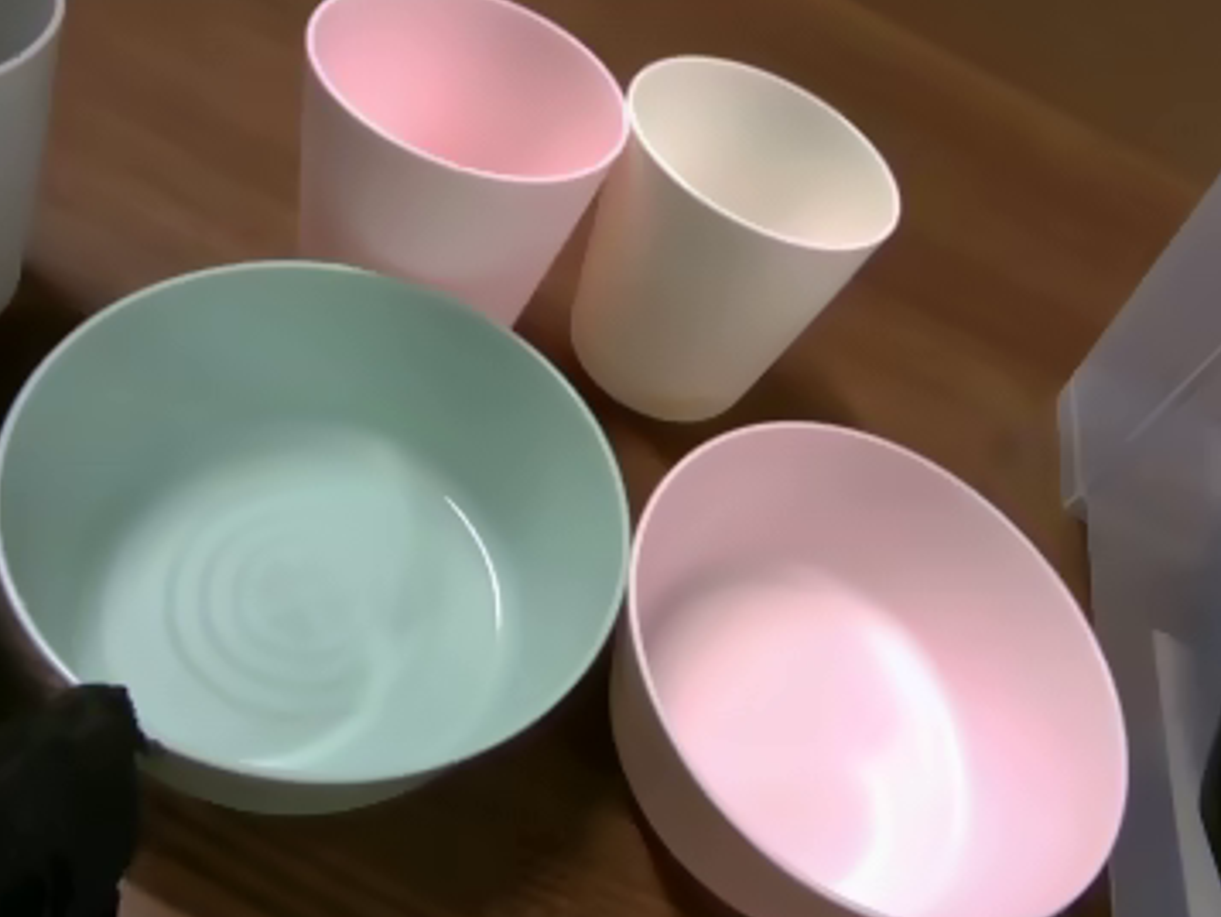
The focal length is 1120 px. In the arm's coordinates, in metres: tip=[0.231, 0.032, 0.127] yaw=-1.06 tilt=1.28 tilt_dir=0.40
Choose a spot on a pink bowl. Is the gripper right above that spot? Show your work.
Pink bowl: pixel (867, 689)
Going straight down, the gripper lands: below the image
Offset right in the image: about 0.106 m
Offset up in the image: about 0.098 m
Image right, in the arm's axes = (cos(yaw), sin(yaw)) = (cos(-1.06), sin(-1.06)) = (0.489, -0.872)
Image up, in the arm's axes = (-sin(yaw), cos(yaw)) = (0.872, 0.489)
Move = offset right * image right + offset up * image up = 0.106 * (0.489, -0.872) + 0.098 * (0.872, 0.489) = (0.137, -0.045) m
Goal = tip + move = (0.231, 0.032) + (0.137, -0.045) = (0.368, -0.013) m
Length of the move = sqrt(0.137^2 + (-0.045)^2) = 0.144 m
Lined up (within 0.02 m)? 0.144 >= 0.02, so no
